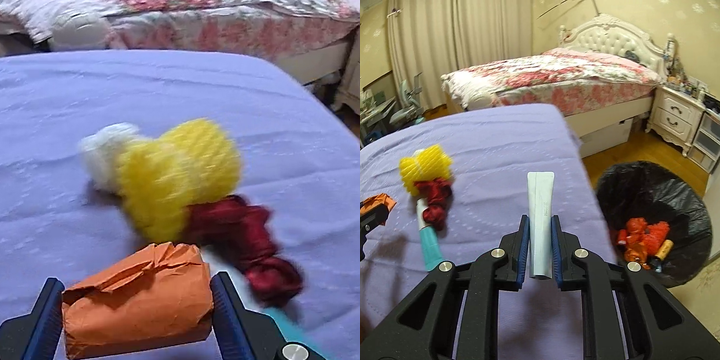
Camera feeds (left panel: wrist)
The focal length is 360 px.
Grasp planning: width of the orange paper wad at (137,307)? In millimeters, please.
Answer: 32 mm.
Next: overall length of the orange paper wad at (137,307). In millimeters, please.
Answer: 47 mm.
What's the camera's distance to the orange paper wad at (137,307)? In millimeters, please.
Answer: 104 mm.
